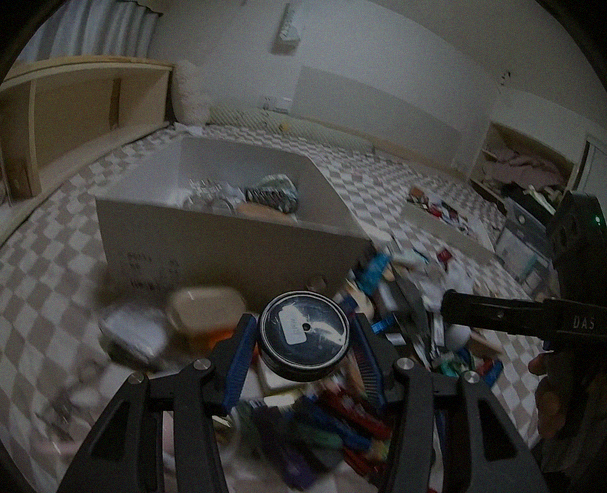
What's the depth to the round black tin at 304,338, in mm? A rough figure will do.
The depth is 108 millimetres.
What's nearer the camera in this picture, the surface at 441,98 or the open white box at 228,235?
I'd say the open white box at 228,235.
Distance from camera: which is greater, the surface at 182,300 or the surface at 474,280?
That's the surface at 474,280.
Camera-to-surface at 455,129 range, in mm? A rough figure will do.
I'd say 1170 millimetres.
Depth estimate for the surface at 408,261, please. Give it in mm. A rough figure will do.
It's 366 millimetres away.
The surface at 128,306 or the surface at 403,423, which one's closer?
The surface at 403,423 is nearer the lens.
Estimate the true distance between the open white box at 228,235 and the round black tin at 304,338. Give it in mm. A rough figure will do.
About 116 millimetres, straight-line.
